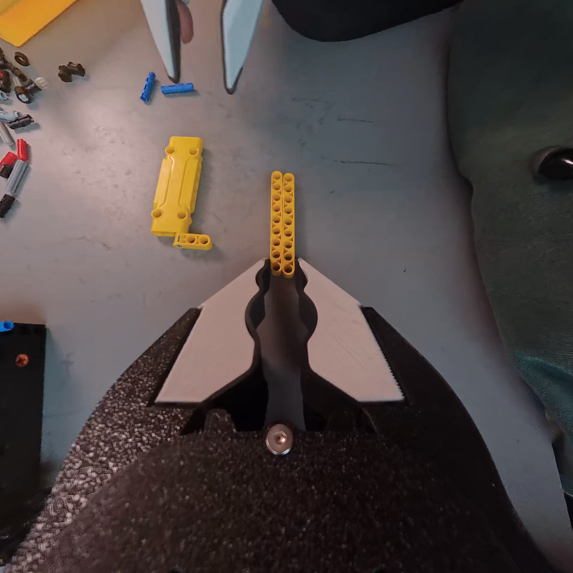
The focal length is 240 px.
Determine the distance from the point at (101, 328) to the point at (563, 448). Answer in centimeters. 27.4 centimetres.
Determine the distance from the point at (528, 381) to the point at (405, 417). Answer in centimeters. 11.7 centimetres.
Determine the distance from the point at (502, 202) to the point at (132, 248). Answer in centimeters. 22.3 centimetres.
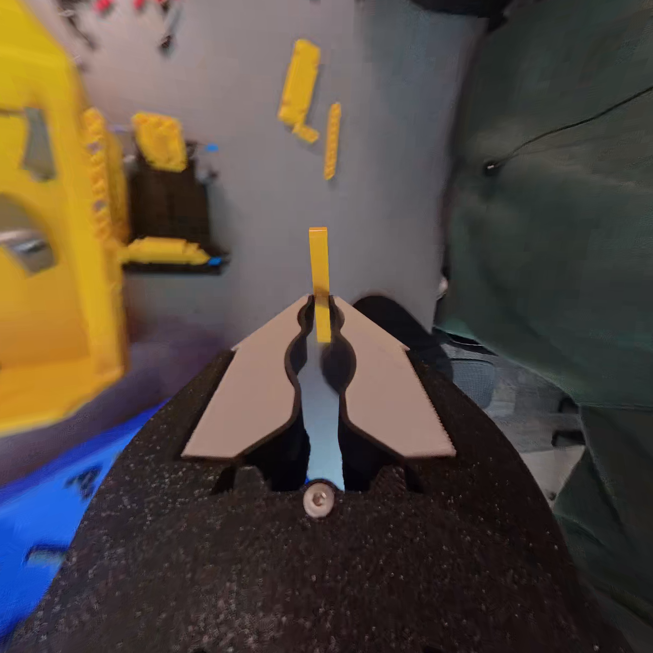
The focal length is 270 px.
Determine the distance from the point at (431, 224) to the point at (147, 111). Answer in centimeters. 31.1 centimetres.
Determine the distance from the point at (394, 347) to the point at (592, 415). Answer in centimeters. 33.2 centimetres.
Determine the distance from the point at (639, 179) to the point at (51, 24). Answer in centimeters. 45.0 centimetres.
